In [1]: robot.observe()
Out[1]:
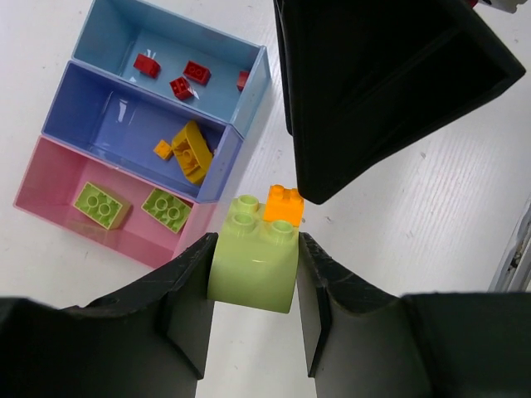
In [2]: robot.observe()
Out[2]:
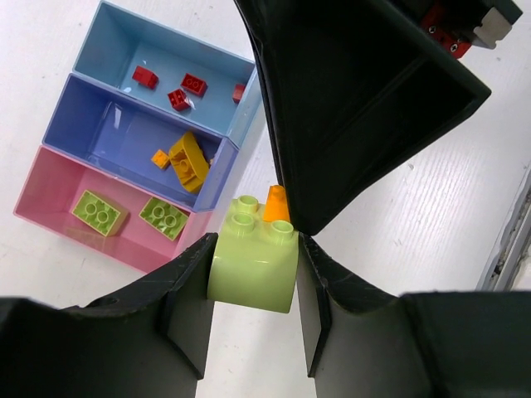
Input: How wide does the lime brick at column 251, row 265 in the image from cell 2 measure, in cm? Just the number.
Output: 3.0
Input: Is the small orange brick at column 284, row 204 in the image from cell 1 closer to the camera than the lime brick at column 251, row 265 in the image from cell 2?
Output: no
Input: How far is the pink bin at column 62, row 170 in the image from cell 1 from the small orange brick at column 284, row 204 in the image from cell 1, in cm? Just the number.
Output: 30.2
